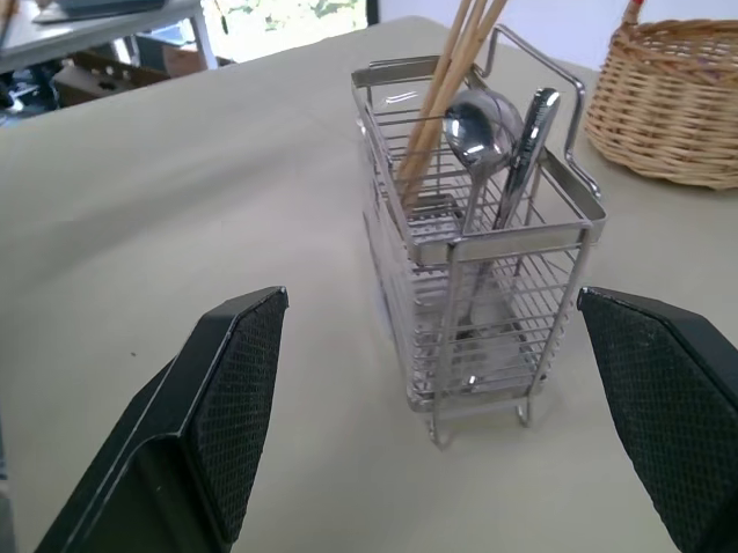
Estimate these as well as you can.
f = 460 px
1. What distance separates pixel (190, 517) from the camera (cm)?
about 6.2 cm
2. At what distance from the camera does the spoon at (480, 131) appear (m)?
about 0.233 m
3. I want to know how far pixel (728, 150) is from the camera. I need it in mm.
about 409 mm
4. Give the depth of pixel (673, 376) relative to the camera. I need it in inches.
about 2.8 in
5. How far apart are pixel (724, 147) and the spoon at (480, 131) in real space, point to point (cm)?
about 32.0 cm
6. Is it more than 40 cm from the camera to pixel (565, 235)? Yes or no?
no
